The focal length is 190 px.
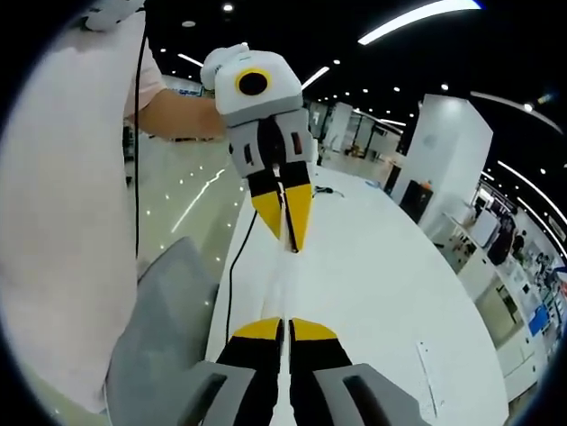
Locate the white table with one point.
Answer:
(382, 266)

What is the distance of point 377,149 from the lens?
574.0cm

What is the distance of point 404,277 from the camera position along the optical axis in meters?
0.618

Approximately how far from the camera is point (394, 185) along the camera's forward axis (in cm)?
297.9

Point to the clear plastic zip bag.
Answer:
(285, 285)

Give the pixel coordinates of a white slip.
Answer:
(425, 362)

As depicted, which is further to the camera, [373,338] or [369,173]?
[369,173]

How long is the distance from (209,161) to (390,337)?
4.585m

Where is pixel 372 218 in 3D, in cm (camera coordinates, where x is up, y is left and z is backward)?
(-2.5, -51.2, -101.6)

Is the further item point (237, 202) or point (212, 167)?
point (212, 167)

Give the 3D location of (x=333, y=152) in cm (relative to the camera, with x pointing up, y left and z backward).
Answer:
(204.9, -166.9, -603.2)

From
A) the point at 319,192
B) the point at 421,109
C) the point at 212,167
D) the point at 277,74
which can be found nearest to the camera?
the point at 277,74

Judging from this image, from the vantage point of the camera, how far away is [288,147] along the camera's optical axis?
158 mm

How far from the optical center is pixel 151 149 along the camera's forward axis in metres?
4.190

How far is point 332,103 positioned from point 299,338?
700.6 centimetres

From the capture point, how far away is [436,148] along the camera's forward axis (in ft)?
6.658

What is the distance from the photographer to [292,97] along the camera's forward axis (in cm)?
14.8

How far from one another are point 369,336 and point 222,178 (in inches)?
140.34

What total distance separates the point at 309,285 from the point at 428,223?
102.92 inches

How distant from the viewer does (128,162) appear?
3.063 meters
